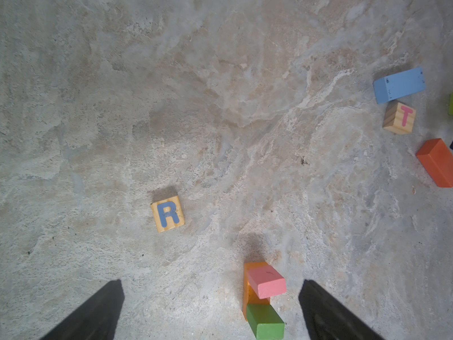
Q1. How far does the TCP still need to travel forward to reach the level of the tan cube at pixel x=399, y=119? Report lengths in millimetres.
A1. About 190 mm.

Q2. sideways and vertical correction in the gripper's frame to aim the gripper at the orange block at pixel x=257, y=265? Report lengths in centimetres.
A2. It's 6 cm to the right and 9 cm down.

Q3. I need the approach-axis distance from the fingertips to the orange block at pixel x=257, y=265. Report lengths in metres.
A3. About 0.10 m.

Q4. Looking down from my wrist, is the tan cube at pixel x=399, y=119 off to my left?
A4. No

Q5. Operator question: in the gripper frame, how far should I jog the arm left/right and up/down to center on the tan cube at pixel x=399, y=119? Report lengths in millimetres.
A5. To center the tan cube at pixel x=399, y=119 on the tool axis, the gripper moves 247 mm to the right and 43 mm up.

